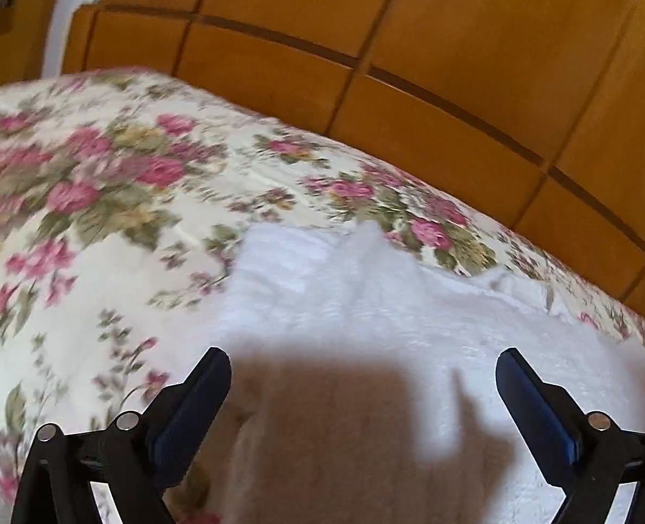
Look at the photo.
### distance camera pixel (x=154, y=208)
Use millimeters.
229 mm

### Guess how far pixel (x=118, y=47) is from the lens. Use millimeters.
588 mm

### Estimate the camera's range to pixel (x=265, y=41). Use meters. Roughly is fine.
0.52 m

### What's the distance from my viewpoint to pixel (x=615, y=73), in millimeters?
349 mm

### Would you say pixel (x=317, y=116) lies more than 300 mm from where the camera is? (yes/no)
Yes

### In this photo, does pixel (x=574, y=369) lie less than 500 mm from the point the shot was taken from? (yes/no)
Yes

